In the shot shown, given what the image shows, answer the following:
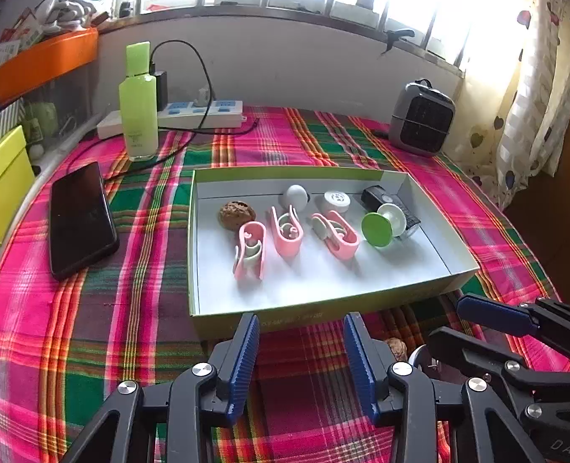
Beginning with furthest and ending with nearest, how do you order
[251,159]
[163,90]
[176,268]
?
[163,90] → [251,159] → [176,268]

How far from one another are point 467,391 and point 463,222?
1.035ft

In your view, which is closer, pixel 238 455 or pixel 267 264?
pixel 238 455

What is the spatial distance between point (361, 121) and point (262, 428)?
22.09 inches

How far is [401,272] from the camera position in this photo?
0.708 feet

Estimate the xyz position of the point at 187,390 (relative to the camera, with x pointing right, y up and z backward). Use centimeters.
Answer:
(-3.1, -4.7, -6.4)

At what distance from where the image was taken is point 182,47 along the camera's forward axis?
1.377ft

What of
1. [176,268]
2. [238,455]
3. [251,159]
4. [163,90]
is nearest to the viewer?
[238,455]

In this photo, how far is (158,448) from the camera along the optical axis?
0.10 metres

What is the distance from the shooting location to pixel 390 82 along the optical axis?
0.55m

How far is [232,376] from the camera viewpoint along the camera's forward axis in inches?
2.88

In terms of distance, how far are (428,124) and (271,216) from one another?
0.36 metres

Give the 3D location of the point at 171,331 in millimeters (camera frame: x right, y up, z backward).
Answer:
(-77, -65, -152)

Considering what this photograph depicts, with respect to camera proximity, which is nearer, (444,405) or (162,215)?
(444,405)

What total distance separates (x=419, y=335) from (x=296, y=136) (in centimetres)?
33.0

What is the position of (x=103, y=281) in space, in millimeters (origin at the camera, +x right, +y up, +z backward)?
(-147, -36, -168)

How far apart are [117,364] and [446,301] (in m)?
0.27

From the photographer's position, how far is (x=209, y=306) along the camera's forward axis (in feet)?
0.55

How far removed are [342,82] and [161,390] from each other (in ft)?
2.15

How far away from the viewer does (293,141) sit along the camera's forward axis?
37.3cm

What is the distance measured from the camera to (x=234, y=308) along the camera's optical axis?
0.17 metres

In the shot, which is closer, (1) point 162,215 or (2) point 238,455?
(2) point 238,455

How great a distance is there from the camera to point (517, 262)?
10.13 inches
